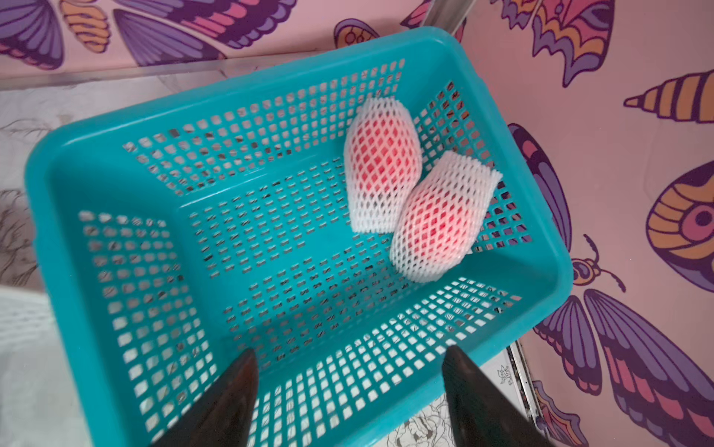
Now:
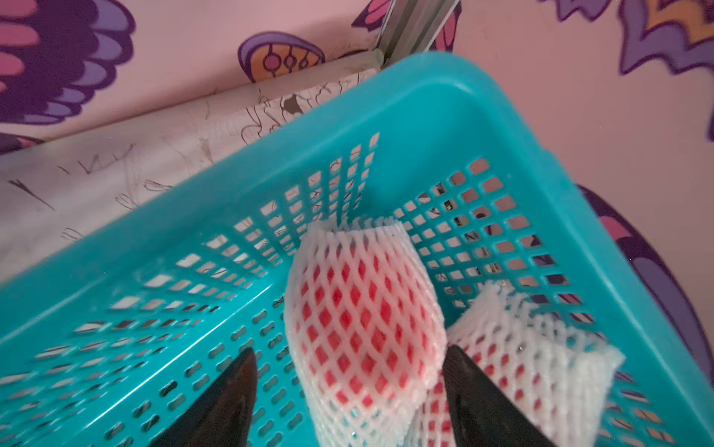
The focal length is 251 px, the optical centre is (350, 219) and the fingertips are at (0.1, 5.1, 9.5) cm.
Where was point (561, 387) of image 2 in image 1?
[466, 177]
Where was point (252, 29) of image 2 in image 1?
[345, 15]
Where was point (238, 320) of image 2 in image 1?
[313, 162]
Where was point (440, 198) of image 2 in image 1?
[432, 109]
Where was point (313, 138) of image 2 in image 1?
[368, 49]
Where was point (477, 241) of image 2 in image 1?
[447, 133]
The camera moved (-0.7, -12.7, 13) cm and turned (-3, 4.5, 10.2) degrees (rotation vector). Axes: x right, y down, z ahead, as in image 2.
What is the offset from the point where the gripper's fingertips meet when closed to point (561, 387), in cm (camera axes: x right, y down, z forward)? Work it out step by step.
Match in image 1: (466, 177)
Lens distortion: small
Without the rotation = (466, 177) rotated by (3, -4.5, -10.2) degrees = (434, 147)
Parallax in y = 147 − 387 = -240 px
Pixels from centre = 147 − 219 = -72 px
Depth = (focal length × move down − pixels from centre × move ahead) / parallax = (251 × (-12.7) − (-72) × 13) / (-240) = (-3187.7 − (-936)) / (-240) = -2251.7 / (-240) = 9.4 cm
Right of the camera ≈ 7.9 cm
Down from the camera ≈ 5.9 cm
From the fingertips = (right, down, depth) − fingertips = (7.9, 5.9, 9.4) − (0.1, 5.1, 9.5) = (7.8, 0.8, -0.1) cm
Between the fingers? no
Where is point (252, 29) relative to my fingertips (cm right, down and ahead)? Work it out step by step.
Match in image 1: (345, 15)
Lens distortion: small, but non-square pixels can throw off triangulation
Depth by eye ≈ 17.1 cm
Right of the camera ≈ -6.7 cm
Down from the camera ≈ -12.0 cm
From the fingertips = (right, down, depth) − fingertips = (-6.7, -12.0, 17.1) − (0.1, 5.1, 9.5) = (-6.8, -17.1, 7.6) cm
Between the fingers? no
